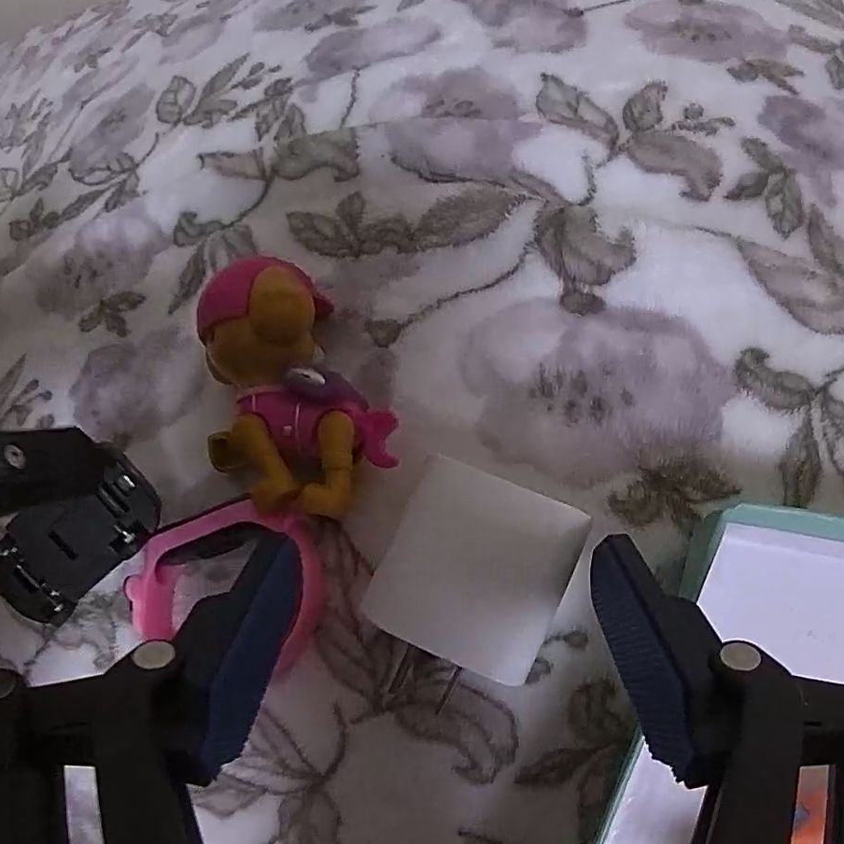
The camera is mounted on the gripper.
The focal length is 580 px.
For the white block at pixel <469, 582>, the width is 4.0 cm.
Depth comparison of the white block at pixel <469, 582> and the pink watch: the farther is the pink watch.
